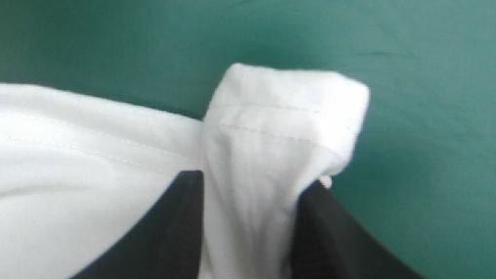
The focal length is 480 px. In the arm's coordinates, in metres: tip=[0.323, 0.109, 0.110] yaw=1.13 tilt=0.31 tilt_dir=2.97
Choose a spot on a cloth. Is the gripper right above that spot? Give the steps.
Cloth: at (42, 174)
Where the gripper would land: (245, 206)
Error right in the image ≈ -0.066 m
Error up in the image ≈ -0.001 m
Image right, in the arm's axes = (cos(yaw), sin(yaw)) = (cos(1.13), sin(1.13)) = (0.427, 0.904)
Image up, in the arm's axes = (-sin(yaw), cos(yaw)) = (-0.904, 0.427)
Move = error right × image right + error up × image up = -0.066 × (0.427, 0.904) + (-0.001) × (-0.904, 0.427) = (-0.027, -0.060) m
New position = tip + move = (0.323, 0.109) + (-0.027, -0.060) = (0.296, 0.049) m
Length of the move = √((-0.027)² + (-0.060)²) = 0.066 m
Lined up (within 0.02 m)? 0.066 ≥ 0.02, so no
